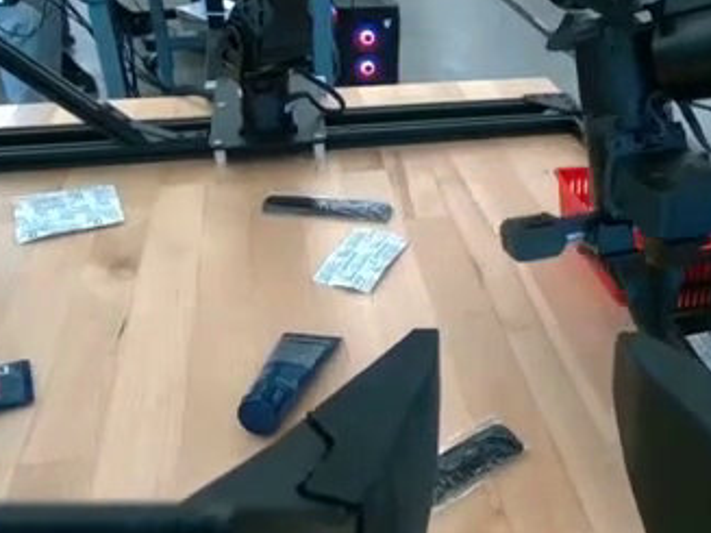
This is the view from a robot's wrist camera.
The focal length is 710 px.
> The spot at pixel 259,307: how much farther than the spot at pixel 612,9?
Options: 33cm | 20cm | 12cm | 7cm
20cm
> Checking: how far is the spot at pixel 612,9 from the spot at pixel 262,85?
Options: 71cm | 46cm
46cm
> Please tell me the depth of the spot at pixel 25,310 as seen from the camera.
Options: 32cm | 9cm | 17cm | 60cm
60cm
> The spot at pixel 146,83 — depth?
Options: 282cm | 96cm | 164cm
282cm
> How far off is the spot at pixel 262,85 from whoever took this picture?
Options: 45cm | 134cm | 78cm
78cm
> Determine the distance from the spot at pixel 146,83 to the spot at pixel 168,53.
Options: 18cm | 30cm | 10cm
18cm
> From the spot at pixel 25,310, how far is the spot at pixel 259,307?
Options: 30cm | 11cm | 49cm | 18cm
18cm
